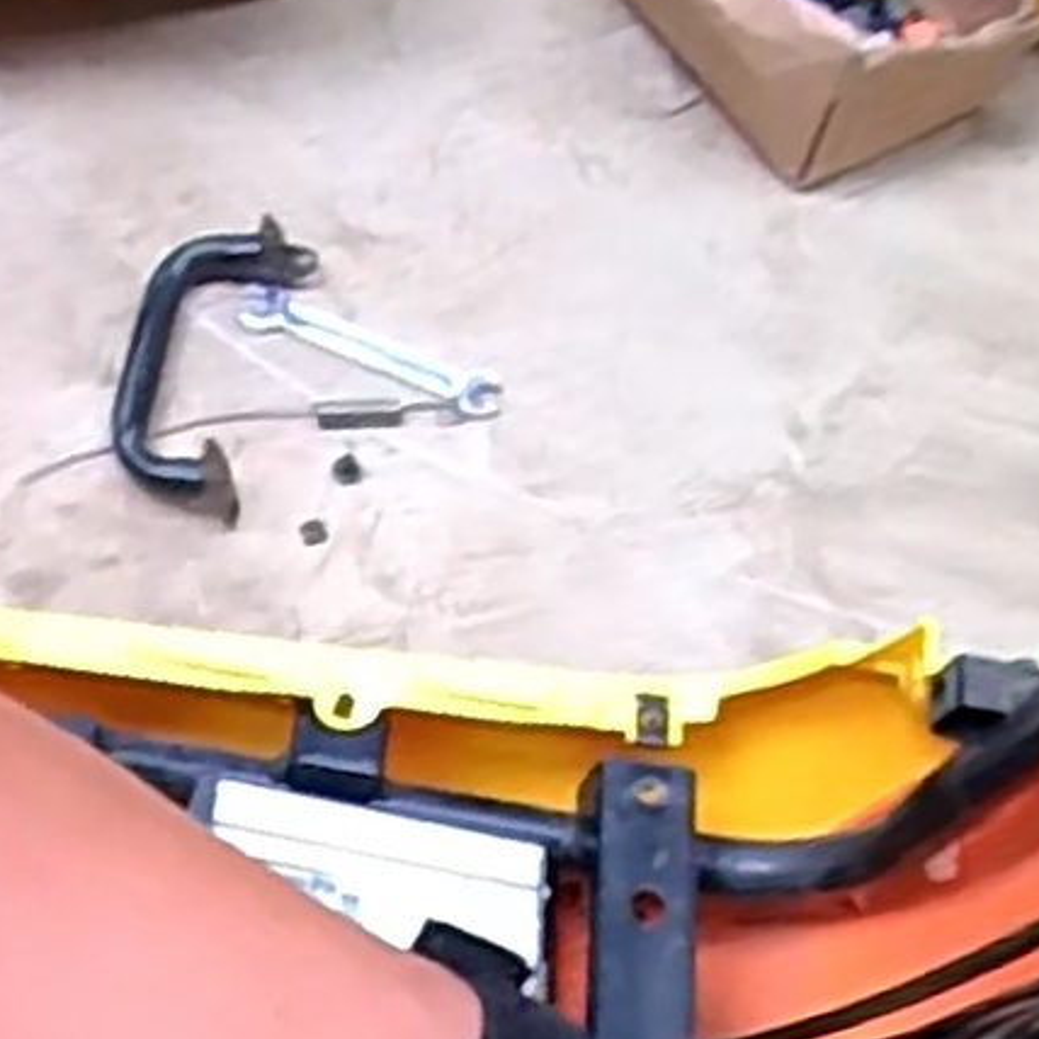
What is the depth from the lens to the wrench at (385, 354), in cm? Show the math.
Opposite edges: (241, 303), (497, 414)
Actual span across the line of sight ≈ 13.3 cm
Apparent span = √((497 - 241)² + (414 - 303)²) = 279 px
Focal length ≈ 1690 px
Depth = focal length · actual span / apparent span = 1690 · 13.3 / 279 = 80.6 cm
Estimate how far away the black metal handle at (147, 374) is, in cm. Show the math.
Opposite edges: (268, 217), (179, 504)
Actual span across the line of sight ≈ 14.1 cm
Apparent span = √((268 - 179)² + (504 - 217)²) = 300 px
Depth = focal length · actual span / apparent span = 1690 · 14.1 / 300 = 79.4 cm
